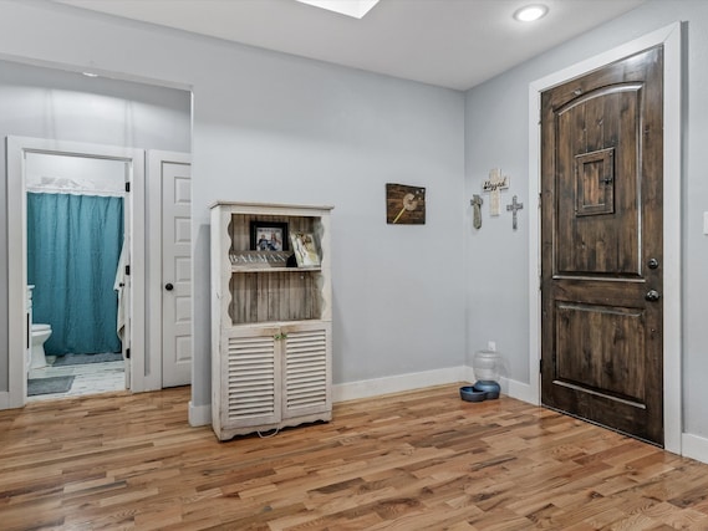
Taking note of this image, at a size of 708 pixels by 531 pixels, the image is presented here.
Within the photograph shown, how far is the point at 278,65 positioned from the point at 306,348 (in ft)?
6.84

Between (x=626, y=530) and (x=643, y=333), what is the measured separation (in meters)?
1.28

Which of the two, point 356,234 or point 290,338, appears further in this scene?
point 356,234

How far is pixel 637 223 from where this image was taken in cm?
278

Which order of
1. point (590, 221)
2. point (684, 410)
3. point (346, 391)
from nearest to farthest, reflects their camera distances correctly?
1. point (684, 410)
2. point (590, 221)
3. point (346, 391)

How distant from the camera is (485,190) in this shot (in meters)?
4.00

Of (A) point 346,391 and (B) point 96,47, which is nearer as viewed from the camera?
(B) point 96,47

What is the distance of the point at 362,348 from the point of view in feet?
12.4

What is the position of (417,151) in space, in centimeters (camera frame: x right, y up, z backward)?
(55, 99, -404)

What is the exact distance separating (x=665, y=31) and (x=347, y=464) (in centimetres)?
299

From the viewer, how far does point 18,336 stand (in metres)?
3.61

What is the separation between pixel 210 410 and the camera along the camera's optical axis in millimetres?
3226

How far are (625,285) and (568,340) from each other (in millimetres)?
592

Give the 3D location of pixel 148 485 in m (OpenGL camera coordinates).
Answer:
(-1.00, -1.08, -2.32)

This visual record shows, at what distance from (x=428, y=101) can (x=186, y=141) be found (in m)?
2.20

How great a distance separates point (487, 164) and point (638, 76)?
1.37 m

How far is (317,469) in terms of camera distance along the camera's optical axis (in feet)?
8.11

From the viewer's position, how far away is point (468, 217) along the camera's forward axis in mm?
4203

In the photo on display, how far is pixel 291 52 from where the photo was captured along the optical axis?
3.49 metres

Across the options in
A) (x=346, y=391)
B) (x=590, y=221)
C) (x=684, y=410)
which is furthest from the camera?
(x=346, y=391)

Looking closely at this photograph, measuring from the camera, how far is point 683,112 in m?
2.56

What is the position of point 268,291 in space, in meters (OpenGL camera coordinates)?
(-0.61, -0.19, -3.36)

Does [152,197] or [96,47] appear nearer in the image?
[96,47]
